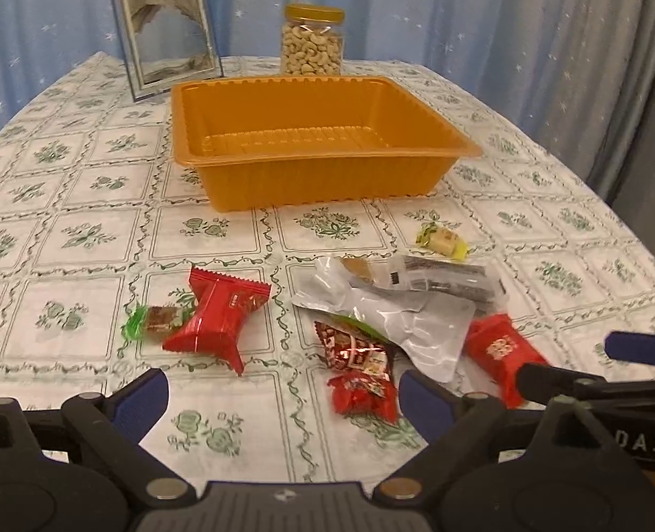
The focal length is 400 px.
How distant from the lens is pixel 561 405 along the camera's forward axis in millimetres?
82

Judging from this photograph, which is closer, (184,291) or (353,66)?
(184,291)

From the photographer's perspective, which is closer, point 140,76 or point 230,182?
point 230,182

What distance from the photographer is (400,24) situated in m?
0.801

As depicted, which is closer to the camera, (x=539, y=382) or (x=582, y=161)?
(x=539, y=382)

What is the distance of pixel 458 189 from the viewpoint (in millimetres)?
409

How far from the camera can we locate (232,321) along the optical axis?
0.682 feet

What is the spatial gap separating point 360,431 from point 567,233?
321 mm

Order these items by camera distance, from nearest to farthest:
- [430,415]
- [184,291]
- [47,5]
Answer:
[430,415] → [184,291] → [47,5]

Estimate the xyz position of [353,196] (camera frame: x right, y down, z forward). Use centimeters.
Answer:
(2.3, -6.2, 35.7)

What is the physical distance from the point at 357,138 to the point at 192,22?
32.9 cm

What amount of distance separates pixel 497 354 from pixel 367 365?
0.266ft

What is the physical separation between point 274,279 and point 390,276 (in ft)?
0.272

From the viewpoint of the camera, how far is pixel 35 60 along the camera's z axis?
25.25 inches

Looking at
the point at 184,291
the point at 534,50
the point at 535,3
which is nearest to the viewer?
the point at 184,291

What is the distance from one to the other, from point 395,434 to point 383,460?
0.056 feet

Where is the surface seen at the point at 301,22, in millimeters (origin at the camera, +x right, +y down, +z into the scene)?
(-29, -359, 511)

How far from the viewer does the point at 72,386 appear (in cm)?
18.9

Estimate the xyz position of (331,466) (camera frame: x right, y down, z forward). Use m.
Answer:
(0.004, 0.100, 0.182)

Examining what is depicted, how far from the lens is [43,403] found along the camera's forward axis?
176 millimetres

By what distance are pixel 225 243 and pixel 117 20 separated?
399mm

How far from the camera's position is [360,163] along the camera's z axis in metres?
0.318

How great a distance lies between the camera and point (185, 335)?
0.198 meters
